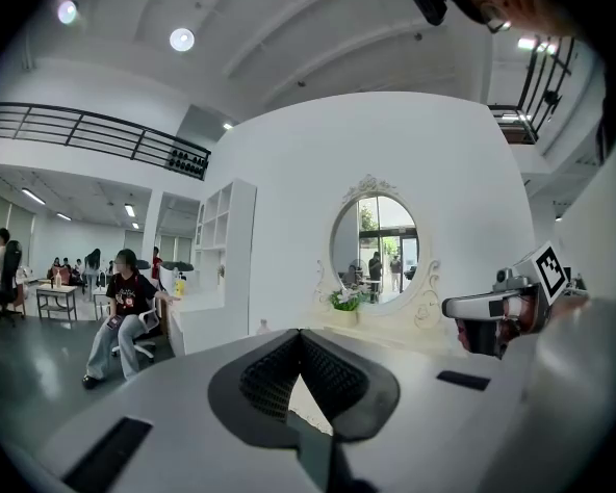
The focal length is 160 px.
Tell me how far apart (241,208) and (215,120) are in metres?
4.485

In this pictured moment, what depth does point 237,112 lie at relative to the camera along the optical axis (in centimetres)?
352.2

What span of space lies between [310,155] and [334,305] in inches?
41.76

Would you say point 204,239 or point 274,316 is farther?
point 204,239

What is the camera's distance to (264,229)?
1.357 m

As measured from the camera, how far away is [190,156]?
2976 mm

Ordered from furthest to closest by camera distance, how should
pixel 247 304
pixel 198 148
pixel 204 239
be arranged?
pixel 198 148, pixel 204 239, pixel 247 304

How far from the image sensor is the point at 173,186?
249.9 cm

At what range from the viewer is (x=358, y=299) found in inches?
28.89

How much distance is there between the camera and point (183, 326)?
903mm

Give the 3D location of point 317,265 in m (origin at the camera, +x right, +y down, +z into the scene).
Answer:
(0.061, 0.119, 0.965)

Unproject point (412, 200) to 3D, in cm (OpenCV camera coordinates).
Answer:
(49.7, -22.2, 66.0)

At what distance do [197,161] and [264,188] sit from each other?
10.389 feet

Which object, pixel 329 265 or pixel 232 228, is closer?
pixel 329 265

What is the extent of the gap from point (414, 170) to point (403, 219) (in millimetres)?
261

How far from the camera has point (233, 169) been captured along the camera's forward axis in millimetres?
2026

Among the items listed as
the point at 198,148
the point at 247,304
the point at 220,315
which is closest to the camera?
the point at 220,315

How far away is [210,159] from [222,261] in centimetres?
278.3

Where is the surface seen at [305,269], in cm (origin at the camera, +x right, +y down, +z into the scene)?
(-1.7, 15.5, 102.5)

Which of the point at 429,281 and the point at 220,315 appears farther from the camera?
the point at 220,315

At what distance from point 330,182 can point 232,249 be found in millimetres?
976

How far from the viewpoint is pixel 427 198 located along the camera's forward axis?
0.619 meters

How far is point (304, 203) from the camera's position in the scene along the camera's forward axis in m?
1.097
